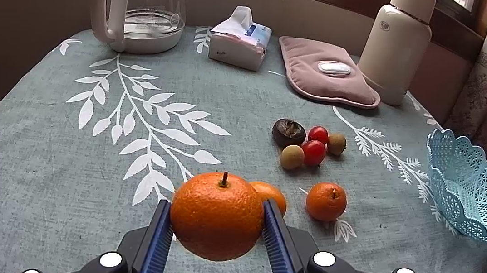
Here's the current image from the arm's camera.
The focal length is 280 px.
If a flash went off at the camera, which object would its light reach last, the tangerine @ (216, 211) or the brown fruit @ (337, 140)?
A. the tangerine B. the brown fruit
Answer: B
In a horizontally flipped copy of this image, which side of the brown fruit @ (337, 140) would the tangerine @ (216, 211) be on, right or left?
A. left B. right
Answer: B
If the camera pans steadily, which direction, right or left, keeps the brown fruit @ (337, 140) in view the longest?
A. right B. left
Answer: A
